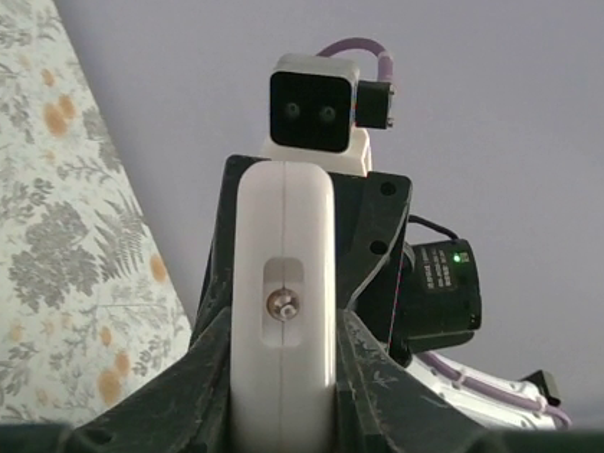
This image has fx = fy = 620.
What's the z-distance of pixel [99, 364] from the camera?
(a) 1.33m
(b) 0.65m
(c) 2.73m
(b)
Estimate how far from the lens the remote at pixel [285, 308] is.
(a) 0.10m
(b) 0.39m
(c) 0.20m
(a)
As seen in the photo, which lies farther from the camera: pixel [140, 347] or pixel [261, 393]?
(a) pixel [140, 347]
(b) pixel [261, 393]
(a)
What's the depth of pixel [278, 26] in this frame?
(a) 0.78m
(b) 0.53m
(a)
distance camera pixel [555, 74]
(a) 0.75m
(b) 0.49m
(a)
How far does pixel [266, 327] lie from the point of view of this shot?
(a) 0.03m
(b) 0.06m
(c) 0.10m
(c)
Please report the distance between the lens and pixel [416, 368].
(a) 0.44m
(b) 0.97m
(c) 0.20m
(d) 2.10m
(a)
